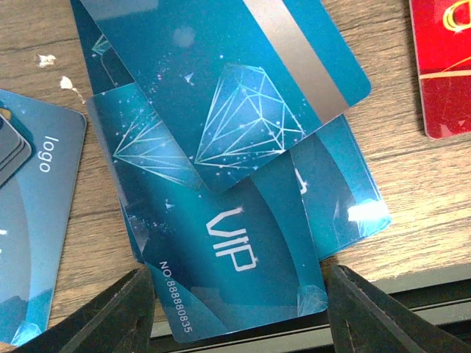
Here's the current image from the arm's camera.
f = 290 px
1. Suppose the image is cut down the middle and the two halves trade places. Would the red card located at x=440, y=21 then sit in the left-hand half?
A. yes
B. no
A
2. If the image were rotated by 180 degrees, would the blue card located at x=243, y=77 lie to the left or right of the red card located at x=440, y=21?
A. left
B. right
B
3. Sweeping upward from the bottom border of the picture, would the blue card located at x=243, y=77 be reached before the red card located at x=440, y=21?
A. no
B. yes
B
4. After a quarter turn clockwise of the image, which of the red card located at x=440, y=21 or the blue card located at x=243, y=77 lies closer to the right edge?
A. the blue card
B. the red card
B
